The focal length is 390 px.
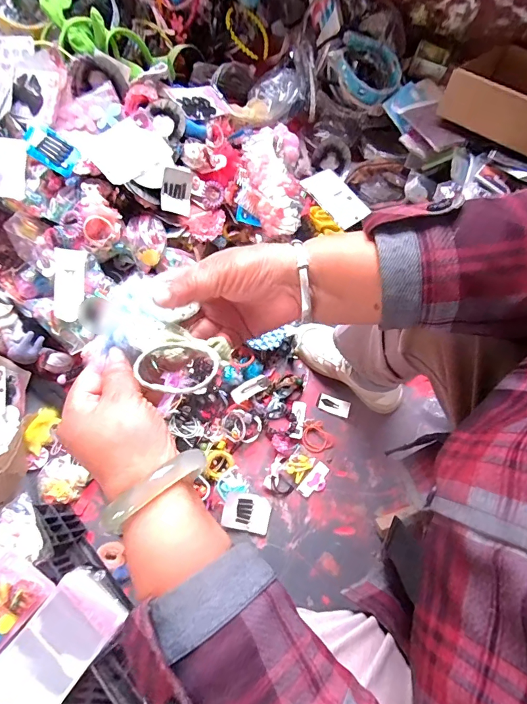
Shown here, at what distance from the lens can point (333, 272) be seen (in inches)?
11.57

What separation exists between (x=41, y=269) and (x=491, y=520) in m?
0.793

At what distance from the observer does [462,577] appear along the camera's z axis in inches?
8.82

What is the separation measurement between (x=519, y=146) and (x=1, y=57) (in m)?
1.042

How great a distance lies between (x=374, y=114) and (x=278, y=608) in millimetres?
1001

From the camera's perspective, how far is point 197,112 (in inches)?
34.00

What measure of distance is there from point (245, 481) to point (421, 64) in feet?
3.475

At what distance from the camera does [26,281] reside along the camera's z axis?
0.752 metres

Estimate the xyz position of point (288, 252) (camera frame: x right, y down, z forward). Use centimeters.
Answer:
(1.9, -7.6, 30.2)

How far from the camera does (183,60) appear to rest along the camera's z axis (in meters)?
1.024

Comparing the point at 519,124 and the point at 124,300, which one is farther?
the point at 519,124

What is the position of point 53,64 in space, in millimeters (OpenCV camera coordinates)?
(-401, -548, 750)

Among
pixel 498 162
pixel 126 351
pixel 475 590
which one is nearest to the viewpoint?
pixel 475 590

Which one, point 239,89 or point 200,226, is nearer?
point 200,226

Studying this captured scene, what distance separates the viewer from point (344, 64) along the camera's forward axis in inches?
33.14

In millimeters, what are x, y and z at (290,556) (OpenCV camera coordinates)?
(49, 367, 705)

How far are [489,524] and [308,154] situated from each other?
994 millimetres

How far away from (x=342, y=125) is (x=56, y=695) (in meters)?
1.217

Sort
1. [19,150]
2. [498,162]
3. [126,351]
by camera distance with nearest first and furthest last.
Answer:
[126,351]
[19,150]
[498,162]

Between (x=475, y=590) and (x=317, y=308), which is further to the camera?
(x=317, y=308)

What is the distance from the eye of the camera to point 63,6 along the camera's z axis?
79.3 cm

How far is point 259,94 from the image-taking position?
0.999 meters

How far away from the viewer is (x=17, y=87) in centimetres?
76.4
